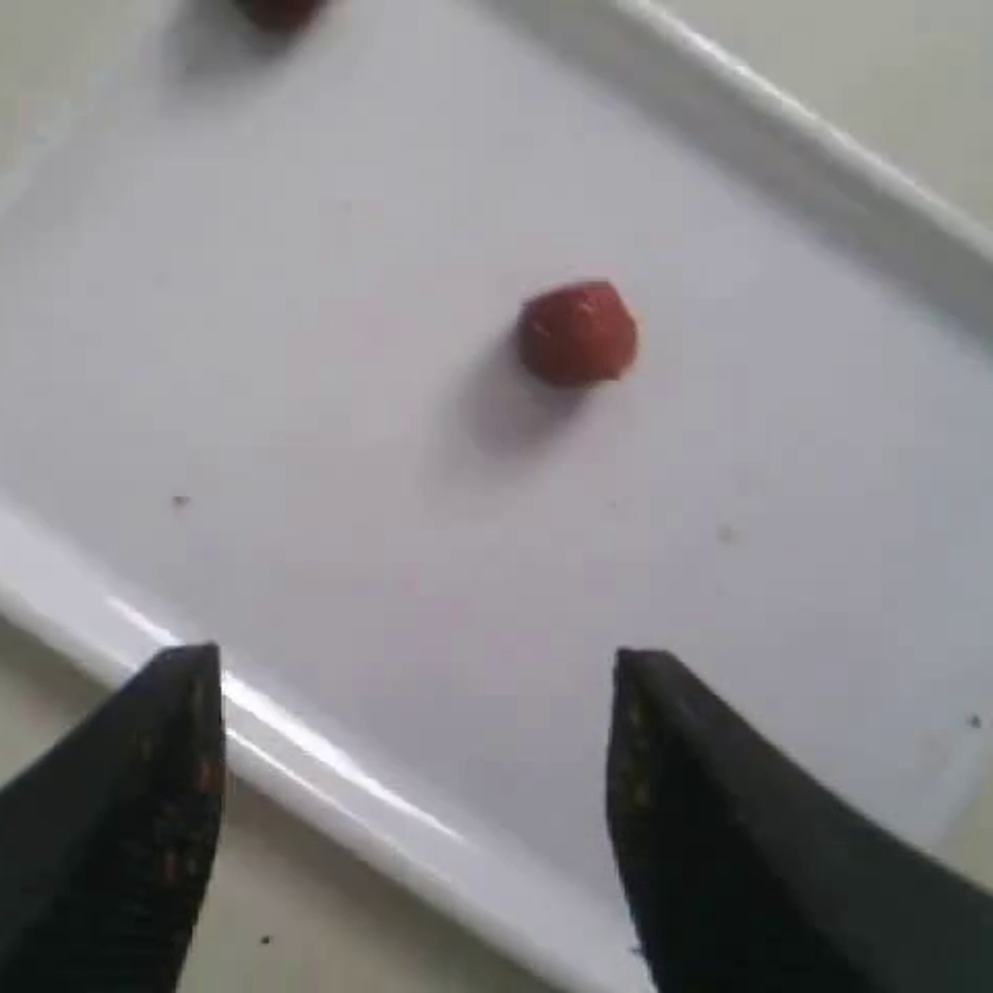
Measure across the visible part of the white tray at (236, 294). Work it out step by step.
Actual size ≈ 25.7 cm
Edges: (65, 126), (986, 763)
Size in pixels = √((986 - 65)² + (763 - 126)²) = 1120 px
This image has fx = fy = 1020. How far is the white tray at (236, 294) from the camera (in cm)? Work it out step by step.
Depth = focal length · actual size / size in pixels = 1020 · 25.7 / 1120 = 23.4 cm
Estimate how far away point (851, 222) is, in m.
0.24
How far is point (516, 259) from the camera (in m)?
0.24
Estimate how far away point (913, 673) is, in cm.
23.5
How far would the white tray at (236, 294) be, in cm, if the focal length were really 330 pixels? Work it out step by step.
Depth = focal length · actual size / size in pixels = 330 · 25.7 / 1120 = 7.6 cm
